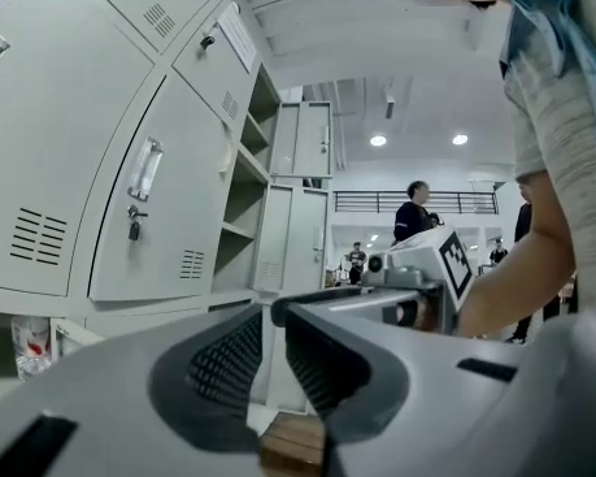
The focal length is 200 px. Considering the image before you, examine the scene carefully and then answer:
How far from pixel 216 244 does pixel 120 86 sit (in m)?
0.39

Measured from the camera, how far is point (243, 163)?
1.878ft

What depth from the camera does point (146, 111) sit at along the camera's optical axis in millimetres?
229

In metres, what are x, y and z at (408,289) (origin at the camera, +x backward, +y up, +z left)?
(-0.170, -0.048, -0.101)

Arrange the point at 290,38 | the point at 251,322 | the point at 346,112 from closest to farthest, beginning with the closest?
the point at 251,322, the point at 290,38, the point at 346,112

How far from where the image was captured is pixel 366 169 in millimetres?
6030

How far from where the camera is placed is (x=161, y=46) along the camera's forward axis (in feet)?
0.69

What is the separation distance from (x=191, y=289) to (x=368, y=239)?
19.990 feet

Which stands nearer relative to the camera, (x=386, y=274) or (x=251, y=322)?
(x=251, y=322)

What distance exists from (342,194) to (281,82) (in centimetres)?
494.9

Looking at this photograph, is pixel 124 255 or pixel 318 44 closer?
pixel 124 255

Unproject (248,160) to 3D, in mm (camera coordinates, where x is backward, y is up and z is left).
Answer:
(-576, 247, 155)

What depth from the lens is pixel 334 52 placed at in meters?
1.22

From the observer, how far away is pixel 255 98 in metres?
0.75

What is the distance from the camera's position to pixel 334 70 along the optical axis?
1274mm

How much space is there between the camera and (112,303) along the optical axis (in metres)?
0.22

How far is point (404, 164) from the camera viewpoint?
5768 millimetres

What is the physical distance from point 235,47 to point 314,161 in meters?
0.50

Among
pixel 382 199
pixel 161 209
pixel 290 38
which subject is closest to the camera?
pixel 161 209

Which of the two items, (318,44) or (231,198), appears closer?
(231,198)

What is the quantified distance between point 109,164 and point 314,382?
13.64 inches

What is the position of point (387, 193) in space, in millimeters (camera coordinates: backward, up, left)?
(-5852, 1378, -2841)

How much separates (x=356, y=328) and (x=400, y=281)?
0.12 metres
